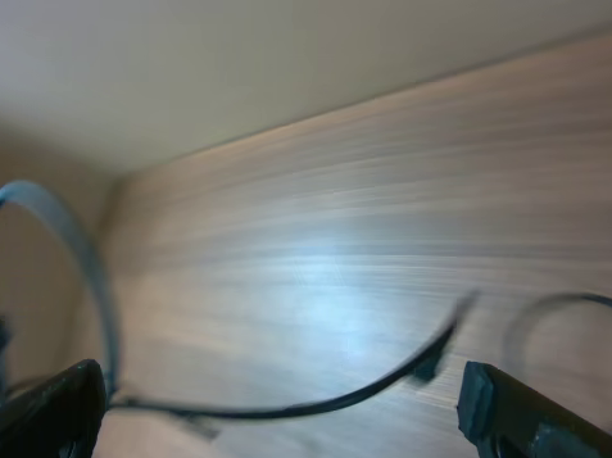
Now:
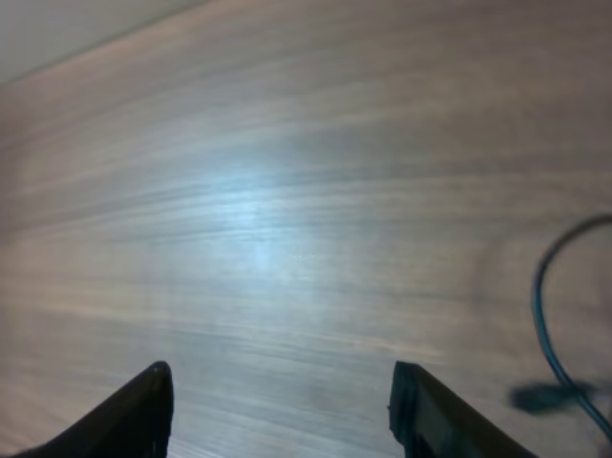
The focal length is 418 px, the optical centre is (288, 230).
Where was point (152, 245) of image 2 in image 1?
[243, 291]
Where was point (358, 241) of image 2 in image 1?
[401, 303]
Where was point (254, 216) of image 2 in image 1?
[324, 275]
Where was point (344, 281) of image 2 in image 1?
[386, 334]
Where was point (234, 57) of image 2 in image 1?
[327, 156]
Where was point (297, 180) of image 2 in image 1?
[360, 251]
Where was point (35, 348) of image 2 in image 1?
[139, 365]
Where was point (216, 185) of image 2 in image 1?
[299, 249]
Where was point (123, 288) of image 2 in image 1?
[216, 323]
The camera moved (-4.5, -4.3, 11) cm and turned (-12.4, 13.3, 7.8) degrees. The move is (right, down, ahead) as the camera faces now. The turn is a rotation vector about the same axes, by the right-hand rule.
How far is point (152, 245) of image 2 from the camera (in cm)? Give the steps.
In image 1: (243, 291)
Lens distortion: small
Corrected for the turn = (243, 291) rotated by (12.4, -13.3, -7.8) degrees = (144, 213)
Disparity in y = 213 - 245 = -32 px
Pixels from centre = 213 - 230 = -17 px
Depth = (focal length × move down - pixels from centre × move ahead) / disparity = (418 × (-4.3) - (-17) × 11) / (-32) = (-1797.4 - (-187)) / (-32) = -1610.4 / (-32) = 50.3 cm
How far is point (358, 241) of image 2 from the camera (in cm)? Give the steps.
In image 1: (401, 303)
Lens distortion: small
Corrected for the turn = (401, 303) rotated by (12.4, -13.3, -7.8) degrees = (303, 202)
Disparity in x = 303 - 358 = -55 px
Pixels from centre = 303 - 288 = 15 px
Depth = (focal length × move right - pixels from centre × move ahead) / disparity = (418 × (-4.5) - 15 × 11) / (-55) = (-1881 - 165) / (-55) = -2046 / (-55) = 37.2 cm
